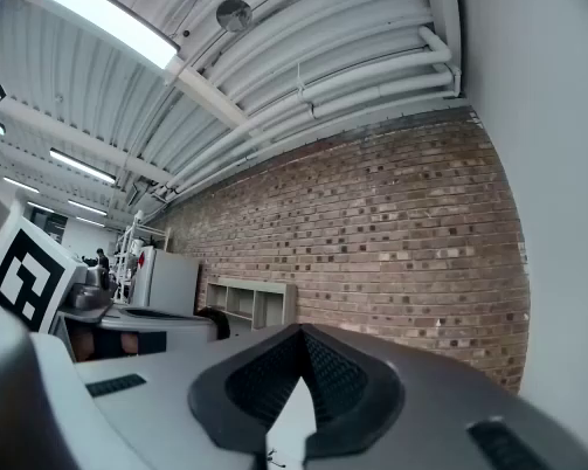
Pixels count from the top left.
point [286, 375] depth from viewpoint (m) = 0.08
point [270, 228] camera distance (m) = 1.45
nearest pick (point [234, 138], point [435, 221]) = point [435, 221]
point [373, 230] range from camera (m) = 1.00
